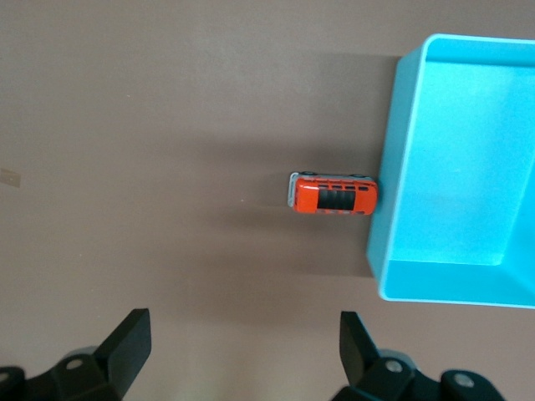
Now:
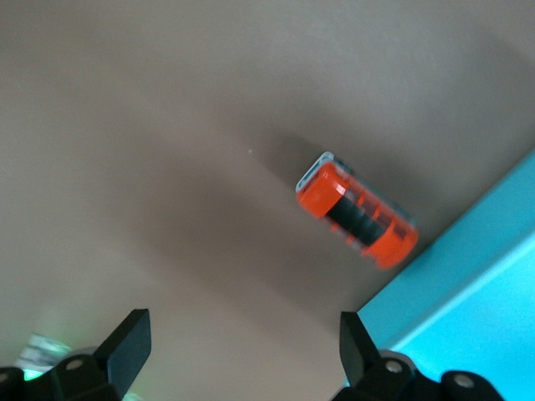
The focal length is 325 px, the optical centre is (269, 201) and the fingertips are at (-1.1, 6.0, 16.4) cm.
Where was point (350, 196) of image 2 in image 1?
[323, 187]
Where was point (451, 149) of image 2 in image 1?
[352, 122]
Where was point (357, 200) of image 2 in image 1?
[328, 186]
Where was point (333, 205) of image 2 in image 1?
[317, 199]
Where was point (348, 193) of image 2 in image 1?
[320, 186]
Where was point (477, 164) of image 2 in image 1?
[370, 120]
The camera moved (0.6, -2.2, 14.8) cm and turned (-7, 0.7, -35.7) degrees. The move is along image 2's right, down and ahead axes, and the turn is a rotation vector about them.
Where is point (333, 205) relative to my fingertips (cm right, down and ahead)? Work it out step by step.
Same point in image 1: (317, 199)
Lens distortion: small, but the shift is too small to rely on once the turn is undone
Depth: about 28.3 cm
Right of the camera = (x - centre x) * depth / focal length = (333 - 269) * 28.3 / 325 = 5.6 cm
Down from the camera = (y - centre y) * depth / focal length = (205 - 201) * 28.3 / 325 = 0.3 cm
From the fingertips = (right, down, depth) - fingertips = (5.6, 0.3, 28.3) - (-1.1, 6.0, 16.4) = (6.7, -5.7, 11.9) cm
Would the fingertips close on that exact spot? no
